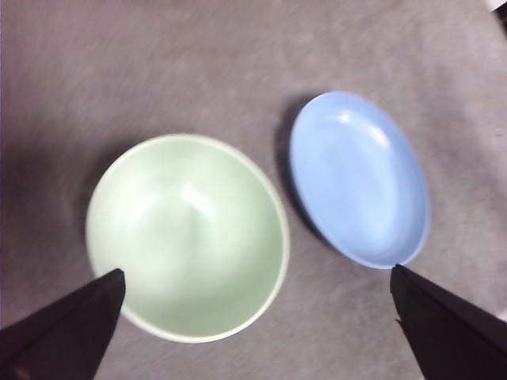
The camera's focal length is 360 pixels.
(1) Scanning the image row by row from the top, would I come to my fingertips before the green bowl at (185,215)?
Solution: no
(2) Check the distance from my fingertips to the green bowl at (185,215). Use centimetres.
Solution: 17.9
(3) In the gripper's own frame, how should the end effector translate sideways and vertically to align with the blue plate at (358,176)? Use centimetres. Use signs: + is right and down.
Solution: (11.2, 5.8)
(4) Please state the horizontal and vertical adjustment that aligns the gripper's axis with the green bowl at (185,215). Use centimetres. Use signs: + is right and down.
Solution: (-6.1, 5.0)
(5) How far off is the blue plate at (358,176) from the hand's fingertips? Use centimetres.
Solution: 31.3
